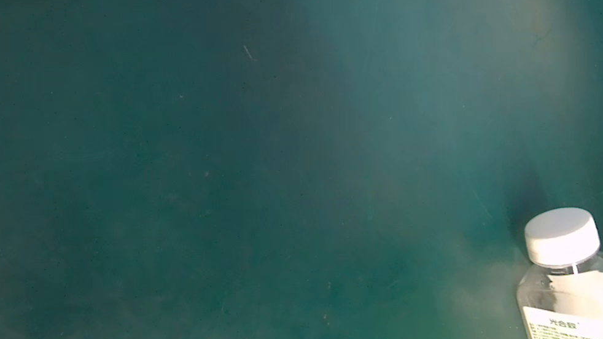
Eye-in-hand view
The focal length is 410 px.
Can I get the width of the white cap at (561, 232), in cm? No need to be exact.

4

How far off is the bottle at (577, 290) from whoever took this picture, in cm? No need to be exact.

26

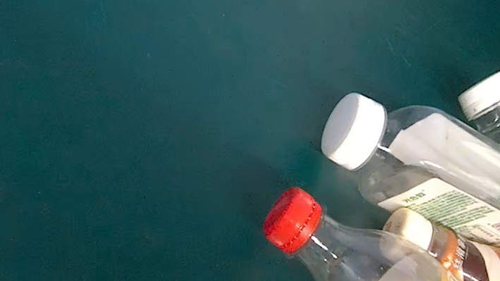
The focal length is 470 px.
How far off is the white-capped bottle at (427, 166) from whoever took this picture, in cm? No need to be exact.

27

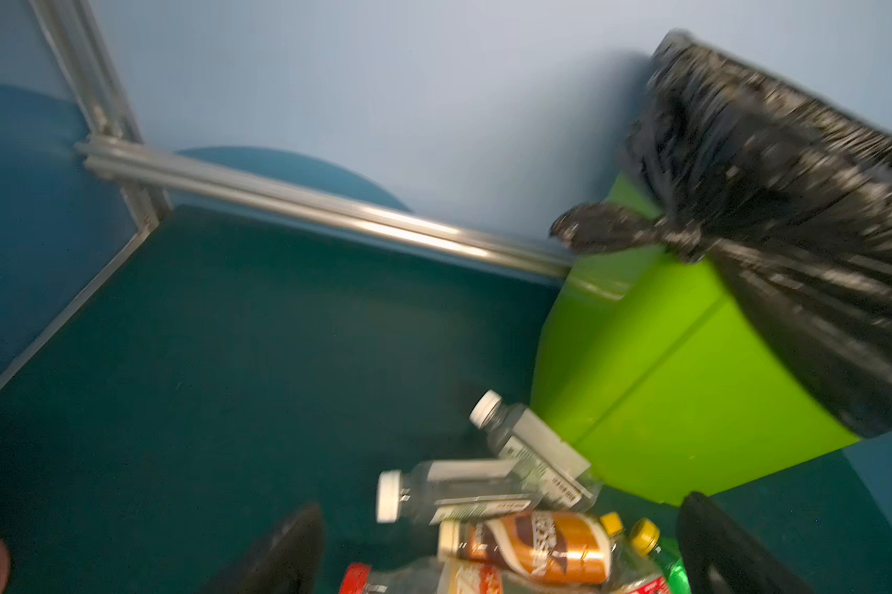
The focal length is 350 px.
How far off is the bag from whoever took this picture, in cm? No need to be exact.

17

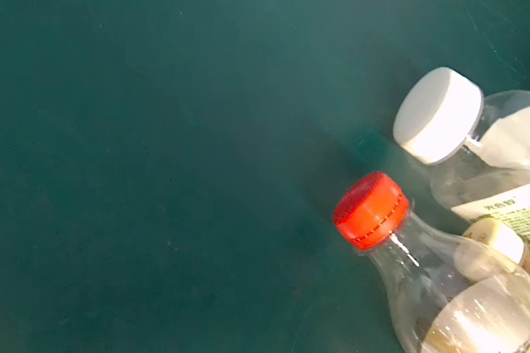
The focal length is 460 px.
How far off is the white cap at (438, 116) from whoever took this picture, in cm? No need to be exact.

20

